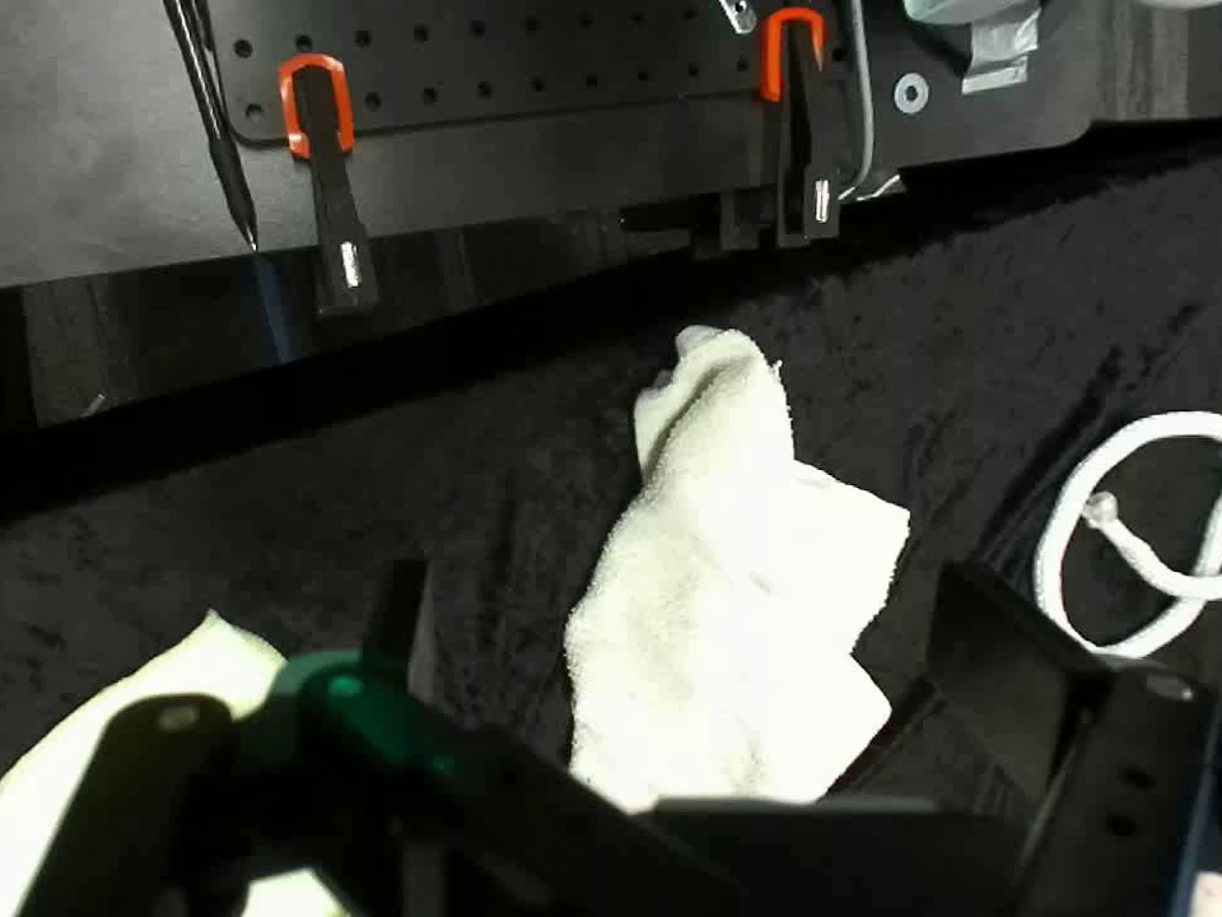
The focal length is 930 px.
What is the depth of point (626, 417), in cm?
48.1
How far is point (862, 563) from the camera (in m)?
0.508
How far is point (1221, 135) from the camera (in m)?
0.542
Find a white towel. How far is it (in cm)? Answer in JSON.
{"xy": [733, 597], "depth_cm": 47.1}
